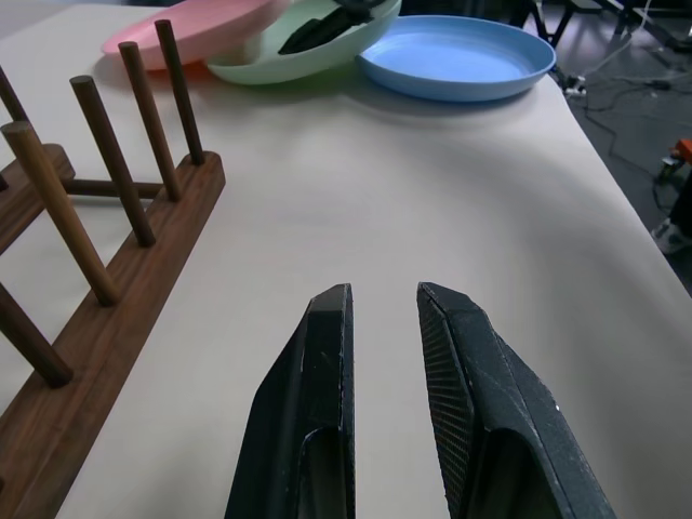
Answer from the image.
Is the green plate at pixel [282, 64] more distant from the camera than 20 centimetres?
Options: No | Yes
Yes
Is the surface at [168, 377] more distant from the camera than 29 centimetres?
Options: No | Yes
No
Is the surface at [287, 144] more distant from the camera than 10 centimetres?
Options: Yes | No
Yes
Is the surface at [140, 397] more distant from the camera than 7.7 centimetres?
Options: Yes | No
Yes
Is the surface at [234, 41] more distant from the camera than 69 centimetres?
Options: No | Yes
No
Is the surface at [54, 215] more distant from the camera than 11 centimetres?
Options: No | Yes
Yes
